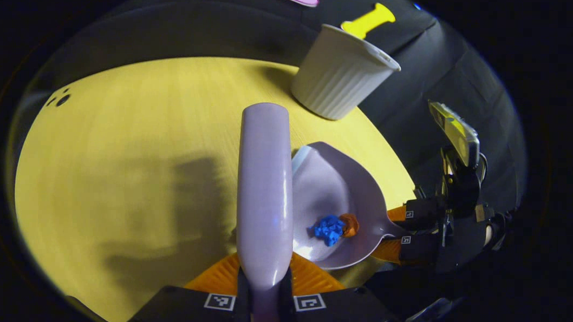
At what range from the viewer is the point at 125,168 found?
153mm

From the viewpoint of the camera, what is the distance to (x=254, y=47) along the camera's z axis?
0.460m

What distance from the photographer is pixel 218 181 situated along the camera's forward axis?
21.4 centimetres

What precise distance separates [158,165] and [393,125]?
118.4 centimetres

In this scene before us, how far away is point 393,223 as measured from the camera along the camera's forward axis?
0.729 feet

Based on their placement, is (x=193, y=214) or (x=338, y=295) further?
(x=193, y=214)

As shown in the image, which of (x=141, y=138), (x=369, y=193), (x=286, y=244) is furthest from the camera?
(x=369, y=193)

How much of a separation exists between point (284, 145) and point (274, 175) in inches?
1.13

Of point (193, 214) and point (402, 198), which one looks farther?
point (402, 198)

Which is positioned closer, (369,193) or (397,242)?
(397,242)

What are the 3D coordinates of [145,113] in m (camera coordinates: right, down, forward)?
(-0.233, -0.101, 0.212)

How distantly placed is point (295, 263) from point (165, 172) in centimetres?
19.4

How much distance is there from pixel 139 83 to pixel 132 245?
14.38 inches

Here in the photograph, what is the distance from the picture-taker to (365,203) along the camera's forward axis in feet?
0.919

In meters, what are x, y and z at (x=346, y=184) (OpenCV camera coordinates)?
(0.110, 0.046, 0.301)

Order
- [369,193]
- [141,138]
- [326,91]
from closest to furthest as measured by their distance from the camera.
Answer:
[141,138], [369,193], [326,91]

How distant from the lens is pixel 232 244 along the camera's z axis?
6.88 inches

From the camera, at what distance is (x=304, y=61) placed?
37.3 centimetres

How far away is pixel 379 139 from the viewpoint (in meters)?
0.574

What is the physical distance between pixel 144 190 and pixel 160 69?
366 mm

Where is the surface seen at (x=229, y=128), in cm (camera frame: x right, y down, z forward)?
(-9.4, -6.3, 27.4)

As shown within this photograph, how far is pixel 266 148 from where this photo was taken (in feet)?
0.405
